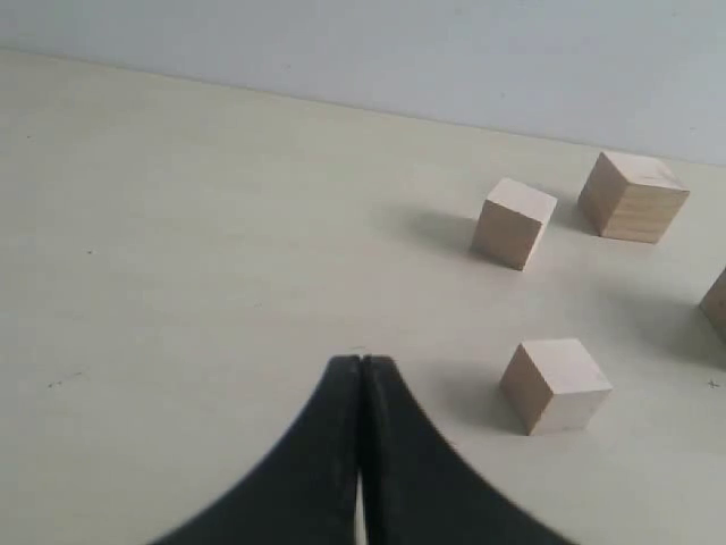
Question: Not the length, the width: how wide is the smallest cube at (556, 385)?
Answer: Around 54 millimetres across.

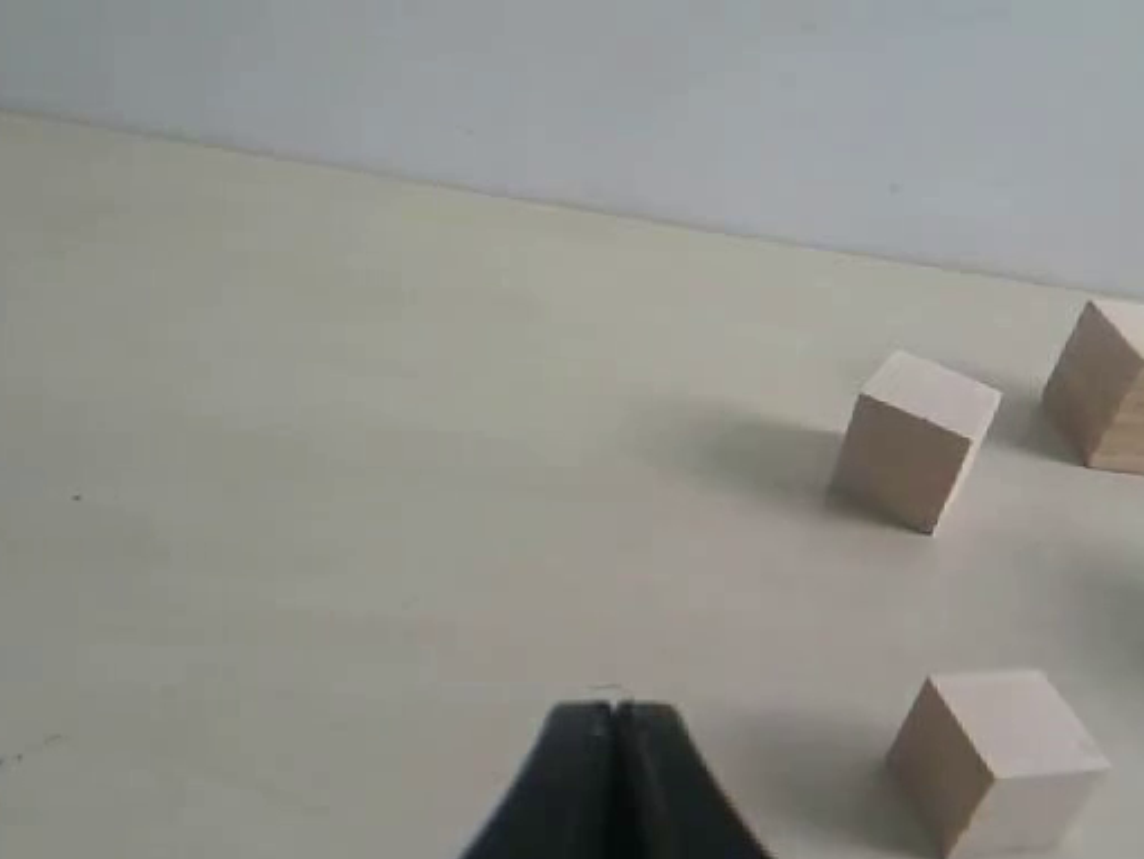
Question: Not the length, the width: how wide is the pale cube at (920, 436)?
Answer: Around 50 millimetres across.

